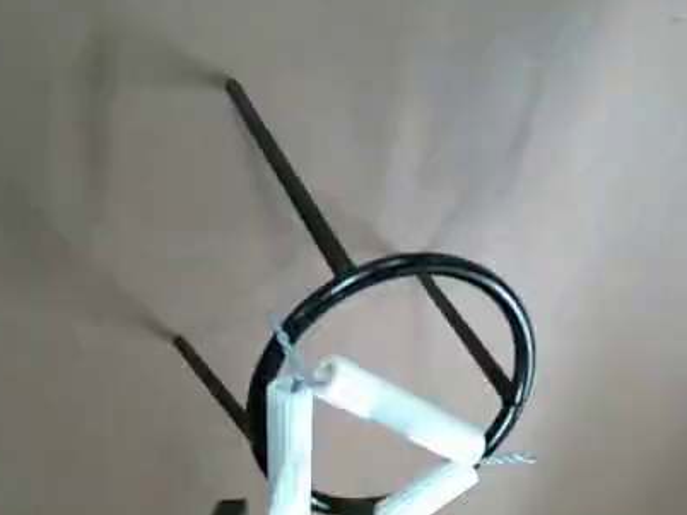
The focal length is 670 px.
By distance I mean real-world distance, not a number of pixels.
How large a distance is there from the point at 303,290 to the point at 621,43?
0.176m

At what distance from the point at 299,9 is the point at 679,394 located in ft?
1.071

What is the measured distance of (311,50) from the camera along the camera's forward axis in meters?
0.258

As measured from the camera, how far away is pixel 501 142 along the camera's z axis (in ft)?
0.983

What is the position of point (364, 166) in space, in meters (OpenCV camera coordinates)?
(0.009, -0.037, 0.283)

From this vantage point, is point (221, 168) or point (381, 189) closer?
point (221, 168)

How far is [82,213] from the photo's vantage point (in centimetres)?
25.3

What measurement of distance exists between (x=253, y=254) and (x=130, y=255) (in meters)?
0.050

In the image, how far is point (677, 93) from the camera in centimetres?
32.0

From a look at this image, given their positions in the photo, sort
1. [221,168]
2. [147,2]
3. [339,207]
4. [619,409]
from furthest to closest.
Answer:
[619,409] > [339,207] > [221,168] > [147,2]

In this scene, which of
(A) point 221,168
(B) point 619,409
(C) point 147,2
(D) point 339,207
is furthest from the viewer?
(B) point 619,409

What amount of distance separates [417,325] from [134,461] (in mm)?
150

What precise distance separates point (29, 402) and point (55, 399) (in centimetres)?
1.0

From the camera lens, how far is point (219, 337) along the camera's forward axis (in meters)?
0.292

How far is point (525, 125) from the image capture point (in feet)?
0.985

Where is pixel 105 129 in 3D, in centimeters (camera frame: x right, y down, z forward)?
(-8.7, -4.6, 24.5)

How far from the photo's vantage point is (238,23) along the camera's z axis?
0.246 metres

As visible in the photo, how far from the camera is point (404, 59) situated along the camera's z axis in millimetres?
271

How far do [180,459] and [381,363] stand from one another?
10.8 cm

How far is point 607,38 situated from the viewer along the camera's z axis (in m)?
0.297

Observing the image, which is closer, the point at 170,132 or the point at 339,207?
the point at 170,132

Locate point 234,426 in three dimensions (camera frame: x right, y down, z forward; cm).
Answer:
(-5.2, 8.2, 31.2)

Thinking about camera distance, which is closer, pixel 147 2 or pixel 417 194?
pixel 147 2
